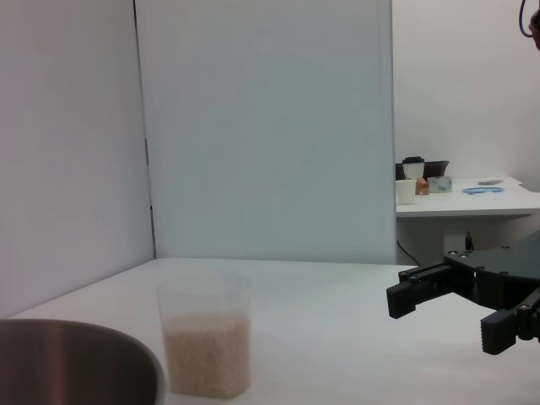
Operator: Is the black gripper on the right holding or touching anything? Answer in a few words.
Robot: No, its jaws are empty.
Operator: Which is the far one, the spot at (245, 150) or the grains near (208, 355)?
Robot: That would be the spot at (245, 150).
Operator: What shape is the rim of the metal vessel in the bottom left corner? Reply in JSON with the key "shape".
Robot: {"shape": "round"}
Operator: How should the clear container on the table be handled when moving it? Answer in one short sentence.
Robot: Grip it gently by its sides and keep it upright so the contents don't spill.
